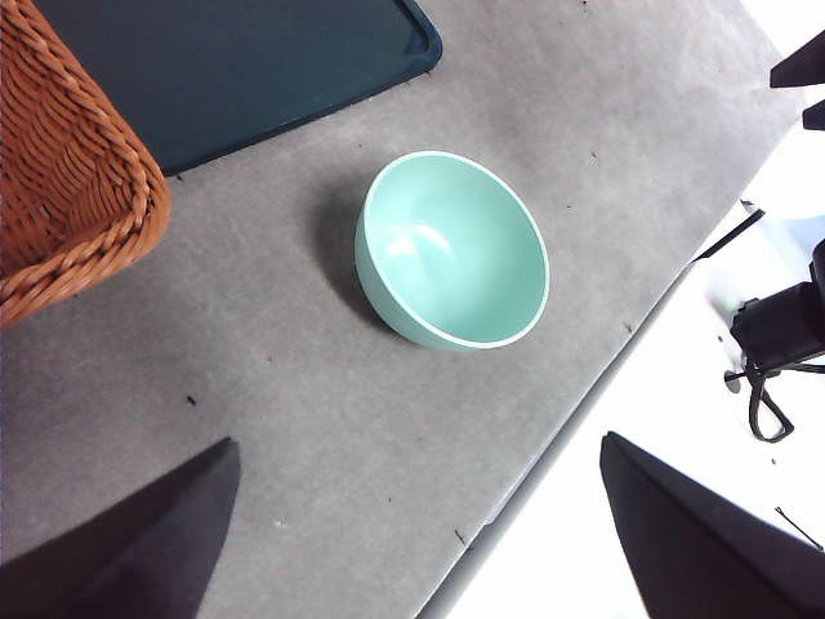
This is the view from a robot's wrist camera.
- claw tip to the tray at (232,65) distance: 31.6 centimetres
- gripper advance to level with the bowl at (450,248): 27.1 centimetres
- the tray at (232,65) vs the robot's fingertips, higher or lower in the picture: higher
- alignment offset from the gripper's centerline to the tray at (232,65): 11.6 centimetres to the left, then 8.5 centimetres up
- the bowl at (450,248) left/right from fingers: 1.8 centimetres to the right
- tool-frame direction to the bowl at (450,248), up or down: down
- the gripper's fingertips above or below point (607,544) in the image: above
